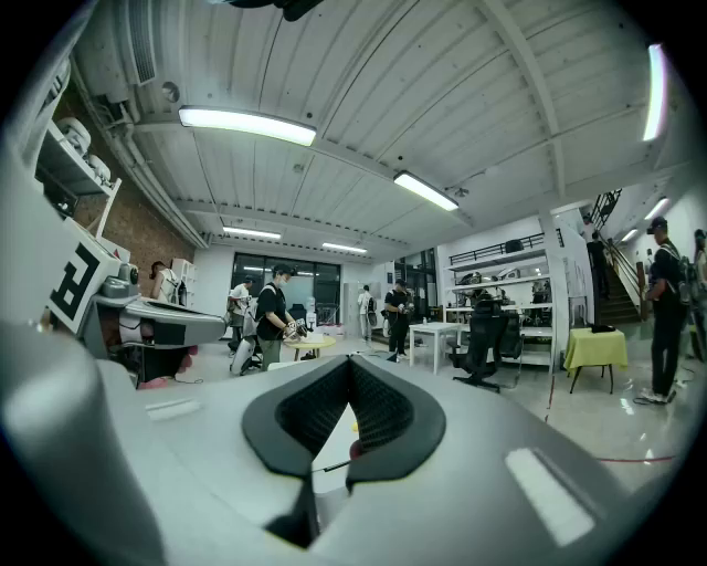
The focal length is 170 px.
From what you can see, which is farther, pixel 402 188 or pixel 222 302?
pixel 222 302

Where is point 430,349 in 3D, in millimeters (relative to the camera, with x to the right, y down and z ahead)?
(1883, 1746, 3611)

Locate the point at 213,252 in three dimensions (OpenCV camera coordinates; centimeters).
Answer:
(-387.2, -68.8, 389.7)

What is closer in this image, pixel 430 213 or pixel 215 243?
pixel 430 213

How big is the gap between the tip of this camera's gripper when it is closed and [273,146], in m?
2.369

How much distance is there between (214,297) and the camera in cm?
375.4

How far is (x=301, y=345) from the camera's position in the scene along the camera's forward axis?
1.615 metres

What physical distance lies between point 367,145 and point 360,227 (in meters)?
2.173

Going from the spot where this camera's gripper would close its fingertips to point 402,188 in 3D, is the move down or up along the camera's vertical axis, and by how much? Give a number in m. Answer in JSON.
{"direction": "up", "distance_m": 1.332}

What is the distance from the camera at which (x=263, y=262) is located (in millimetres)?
4634

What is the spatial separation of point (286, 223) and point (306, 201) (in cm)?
69.9

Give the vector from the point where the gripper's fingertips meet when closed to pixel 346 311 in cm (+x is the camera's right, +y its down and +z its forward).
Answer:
(-16.1, 100.8, 502.6)

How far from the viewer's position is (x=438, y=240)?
4.019 meters

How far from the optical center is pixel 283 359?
2756 millimetres

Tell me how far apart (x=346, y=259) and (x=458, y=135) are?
4.385 metres

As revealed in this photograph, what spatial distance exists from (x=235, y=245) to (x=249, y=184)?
268.1cm

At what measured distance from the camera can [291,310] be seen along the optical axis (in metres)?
4.415

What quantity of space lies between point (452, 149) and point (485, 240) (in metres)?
6.096

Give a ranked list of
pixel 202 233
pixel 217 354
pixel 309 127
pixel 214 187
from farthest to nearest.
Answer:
pixel 202 233 > pixel 217 354 > pixel 214 187 > pixel 309 127

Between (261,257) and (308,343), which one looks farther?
(261,257)

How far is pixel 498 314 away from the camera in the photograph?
1.363m

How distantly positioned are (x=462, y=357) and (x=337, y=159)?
8.578 feet

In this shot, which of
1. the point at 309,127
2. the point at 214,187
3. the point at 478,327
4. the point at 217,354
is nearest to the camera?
the point at 309,127

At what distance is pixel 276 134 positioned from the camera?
110.9 centimetres

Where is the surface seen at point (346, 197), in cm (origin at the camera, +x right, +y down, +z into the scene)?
(-9.1, -135.0, 267.1)

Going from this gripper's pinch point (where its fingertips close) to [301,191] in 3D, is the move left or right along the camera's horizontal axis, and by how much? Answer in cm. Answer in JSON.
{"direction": "left", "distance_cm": 82.1}

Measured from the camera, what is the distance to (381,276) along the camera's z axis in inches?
226.98
